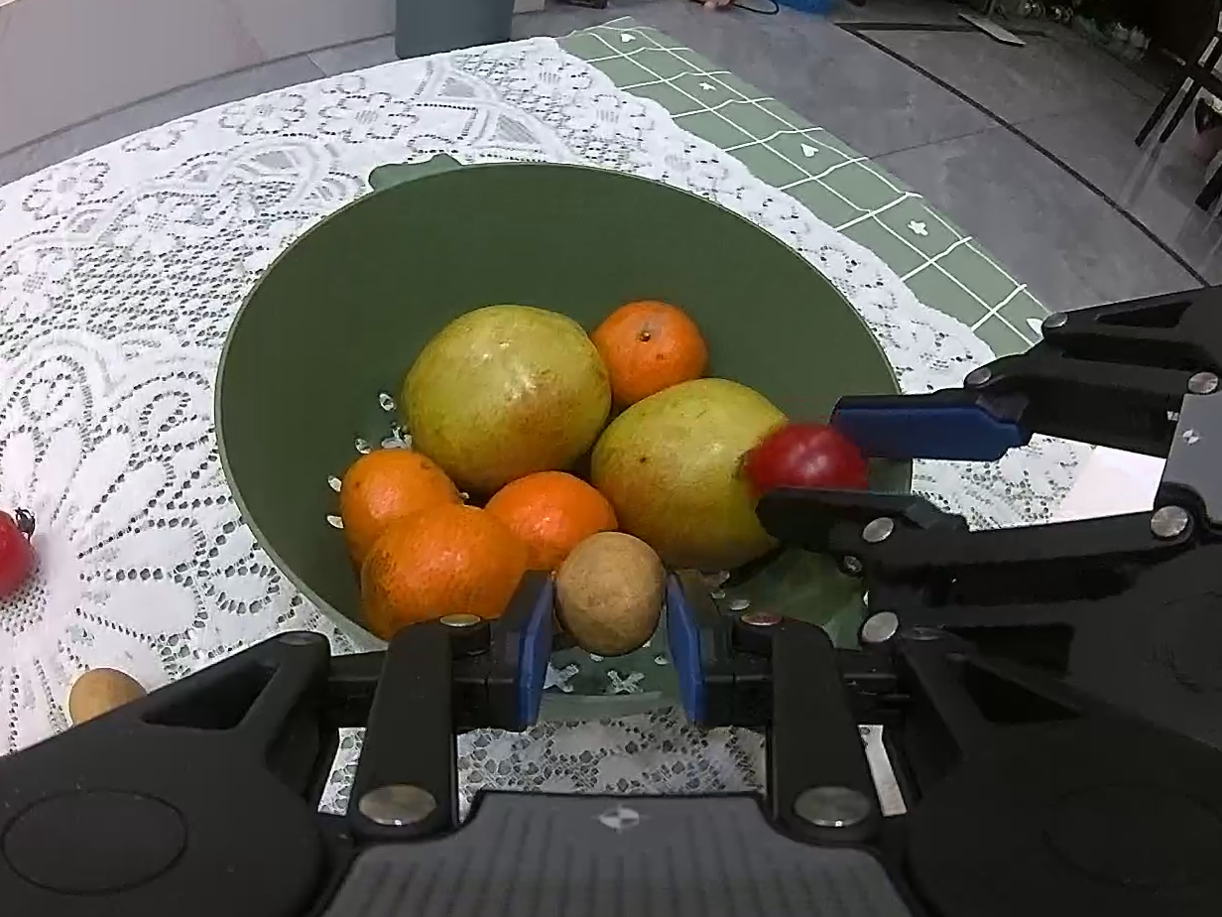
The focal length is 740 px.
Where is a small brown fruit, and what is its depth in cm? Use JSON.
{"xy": [611, 577], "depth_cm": 14.7}
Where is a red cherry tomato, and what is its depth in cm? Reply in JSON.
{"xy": [803, 456], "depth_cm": 18.8}
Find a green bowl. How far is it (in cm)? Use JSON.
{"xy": [440, 241], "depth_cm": 25.4}
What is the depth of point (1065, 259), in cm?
133.5
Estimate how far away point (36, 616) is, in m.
0.190
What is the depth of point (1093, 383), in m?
0.140
